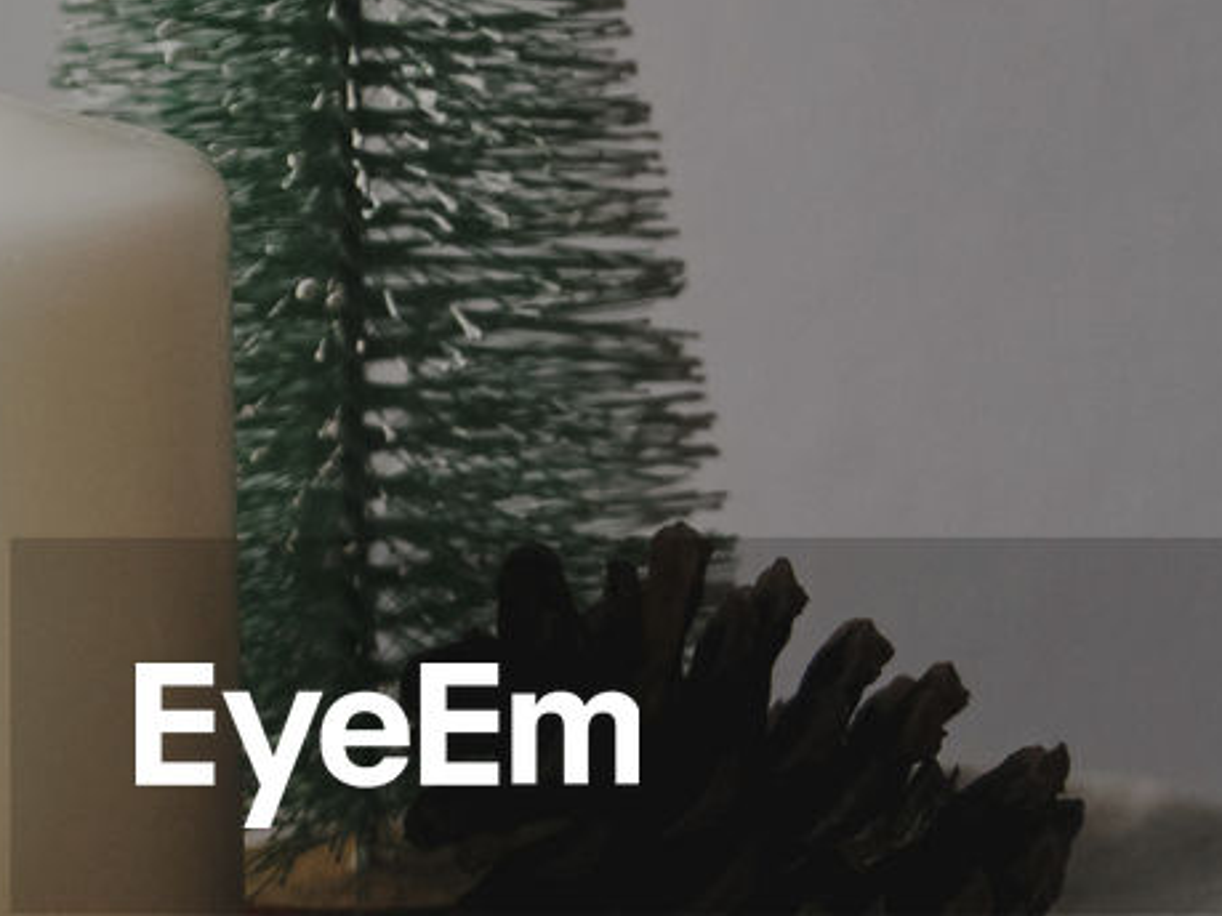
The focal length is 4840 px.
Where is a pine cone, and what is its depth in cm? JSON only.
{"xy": [733, 837], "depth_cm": 50.3}
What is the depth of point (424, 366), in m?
0.542
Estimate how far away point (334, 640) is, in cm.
53.4
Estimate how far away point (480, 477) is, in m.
0.536
